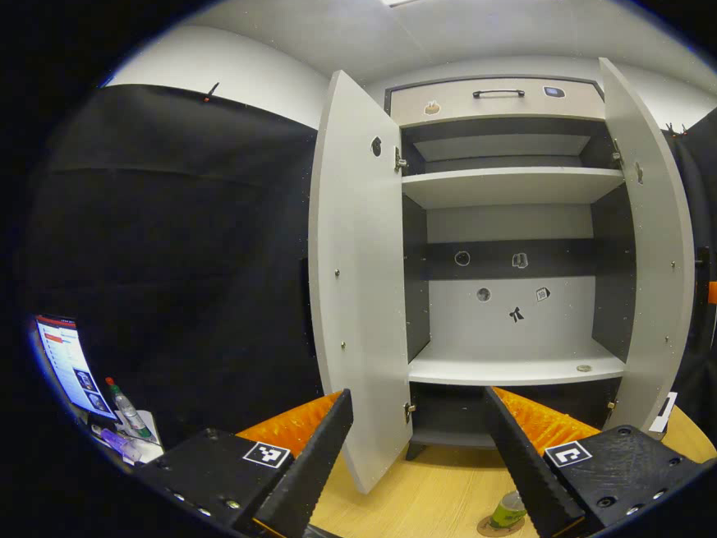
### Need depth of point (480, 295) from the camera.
About 26.4 inches from the camera.

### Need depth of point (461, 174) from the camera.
Somewhere near 17.8 inches.

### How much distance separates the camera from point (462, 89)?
It's about 17.1 inches away.

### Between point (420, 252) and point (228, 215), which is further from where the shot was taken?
My answer is point (228, 215).

